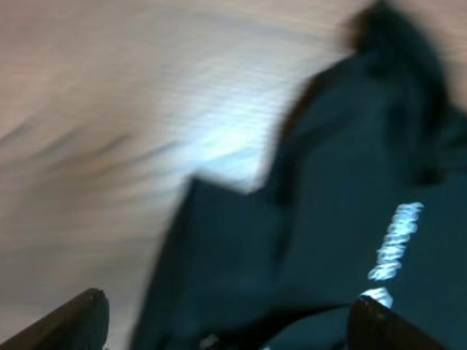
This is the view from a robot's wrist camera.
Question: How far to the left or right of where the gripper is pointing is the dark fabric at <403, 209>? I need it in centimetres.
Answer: 13.6 cm to the right, more or less.

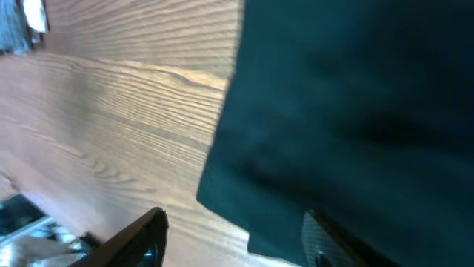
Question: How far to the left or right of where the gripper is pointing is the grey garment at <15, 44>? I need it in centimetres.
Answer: 31.7 cm to the left, more or less.

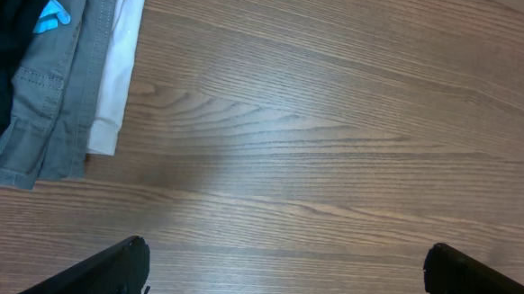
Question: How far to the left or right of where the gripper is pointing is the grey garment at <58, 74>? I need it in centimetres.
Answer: 21.9 cm to the left, more or less.

